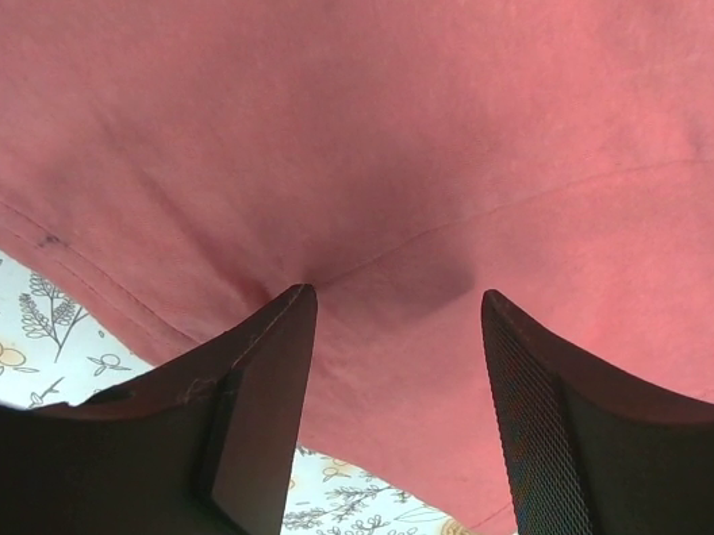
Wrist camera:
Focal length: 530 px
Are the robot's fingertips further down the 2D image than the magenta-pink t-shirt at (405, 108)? yes
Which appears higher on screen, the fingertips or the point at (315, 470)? the fingertips
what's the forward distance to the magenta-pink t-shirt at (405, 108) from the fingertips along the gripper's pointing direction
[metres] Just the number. 0.023
